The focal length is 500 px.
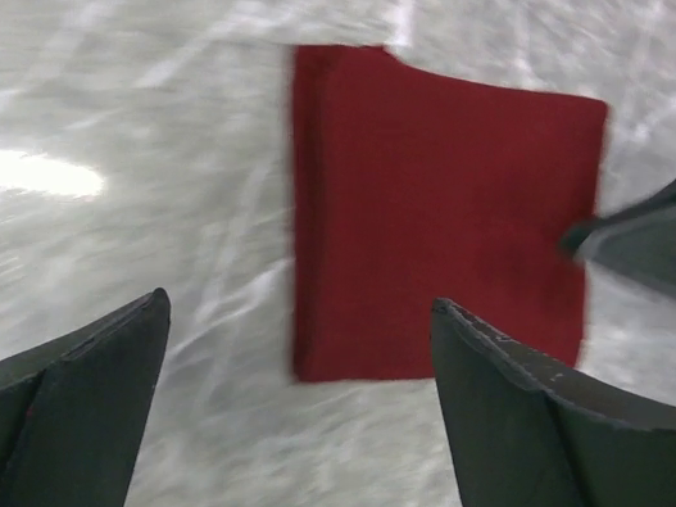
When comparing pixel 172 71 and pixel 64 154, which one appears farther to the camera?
pixel 172 71

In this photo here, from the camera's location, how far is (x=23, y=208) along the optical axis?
245 millimetres

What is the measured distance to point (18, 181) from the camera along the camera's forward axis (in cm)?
24.4

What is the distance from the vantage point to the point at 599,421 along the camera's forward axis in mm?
64

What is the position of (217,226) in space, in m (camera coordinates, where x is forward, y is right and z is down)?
(0.290, -0.070, -0.016)

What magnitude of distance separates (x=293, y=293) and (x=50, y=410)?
230mm

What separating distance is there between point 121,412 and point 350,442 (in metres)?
0.25

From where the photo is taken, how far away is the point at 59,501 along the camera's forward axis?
8.7 cm

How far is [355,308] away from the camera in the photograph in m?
0.32

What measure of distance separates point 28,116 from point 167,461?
200 millimetres

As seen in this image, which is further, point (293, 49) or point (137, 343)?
point (293, 49)

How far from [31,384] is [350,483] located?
294 mm

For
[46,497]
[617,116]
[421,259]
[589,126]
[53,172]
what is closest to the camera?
[46,497]

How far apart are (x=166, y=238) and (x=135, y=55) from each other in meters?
0.10

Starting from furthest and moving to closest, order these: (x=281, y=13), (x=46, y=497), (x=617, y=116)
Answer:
1. (x=617, y=116)
2. (x=281, y=13)
3. (x=46, y=497)

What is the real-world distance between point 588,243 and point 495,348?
0.17 meters

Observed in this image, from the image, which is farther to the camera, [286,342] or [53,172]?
[286,342]

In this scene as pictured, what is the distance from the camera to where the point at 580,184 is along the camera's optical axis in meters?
0.40

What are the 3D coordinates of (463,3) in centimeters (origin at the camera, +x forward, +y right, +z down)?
(36.8, 9.2, -18.4)

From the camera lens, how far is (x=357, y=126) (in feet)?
1.04

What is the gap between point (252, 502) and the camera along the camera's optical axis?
305 mm

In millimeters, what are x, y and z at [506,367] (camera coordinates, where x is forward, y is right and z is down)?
(93, 31, 21)

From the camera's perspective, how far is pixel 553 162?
1.296 ft
